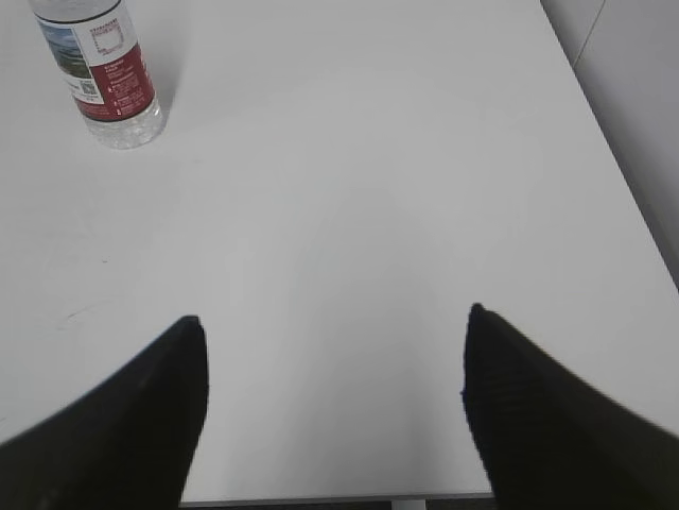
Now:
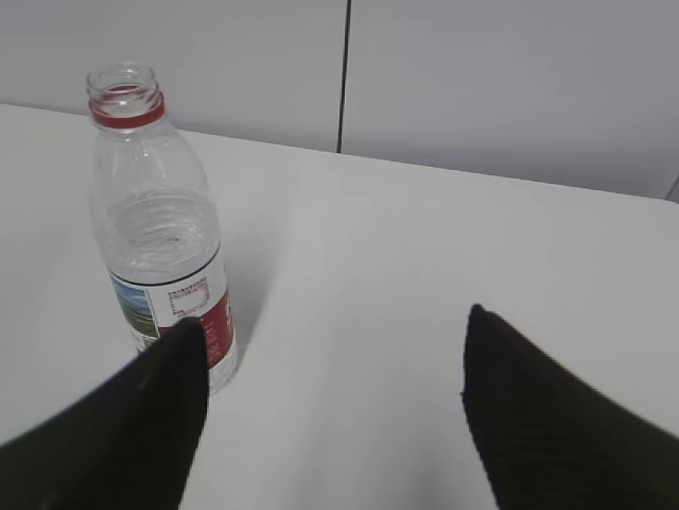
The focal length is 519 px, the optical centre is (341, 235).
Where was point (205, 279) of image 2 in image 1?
[116, 21]
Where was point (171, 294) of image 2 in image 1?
[92, 31]
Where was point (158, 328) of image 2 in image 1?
[90, 68]
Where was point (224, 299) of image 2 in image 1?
[137, 48]
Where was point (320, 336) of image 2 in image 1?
[228, 97]
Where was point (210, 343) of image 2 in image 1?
[135, 87]
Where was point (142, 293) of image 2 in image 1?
[70, 32]
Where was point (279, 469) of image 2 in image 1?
[209, 176]
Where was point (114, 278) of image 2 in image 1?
[41, 23]
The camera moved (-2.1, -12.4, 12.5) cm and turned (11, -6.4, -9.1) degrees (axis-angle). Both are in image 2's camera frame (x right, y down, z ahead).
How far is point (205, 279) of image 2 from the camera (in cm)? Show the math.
In image 1: (116, 21)
Lens distortion: small
With the camera's turn undone = (116, 21) rotated by (-11, 6.4, 9.1) degrees = (218, 111)
Parallax in y = 111 − 279 = -168 px
Pixels from centre = 111 − 235 = -124 px
Depth = (focal length × move down − pixels from centre × move ahead) / parallax = (519 × (-12.4) − (-124) × 12.5) / (-168) = (-6435.6 − (-1550)) / (-168) = -4885.6 / (-168) = 29.1 cm
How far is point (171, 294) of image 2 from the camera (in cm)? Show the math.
In image 1: (92, 31)
Lens distortion: small
With the camera's turn undone = (92, 31) rotated by (-11, 6.4, 9.1) degrees = (196, 117)
Parallax in y = 117 − 294 = -177 px
Pixels from centre = 117 − 235 = -118 px
Depth = (focal length × move down − pixels from centre × move ahead) / parallax = (519 × (-12.4) − (-118) × 12.5) / (-177) = (-6435.6 − (-1475)) / (-177) = -4960.6 / (-177) = 28.0 cm
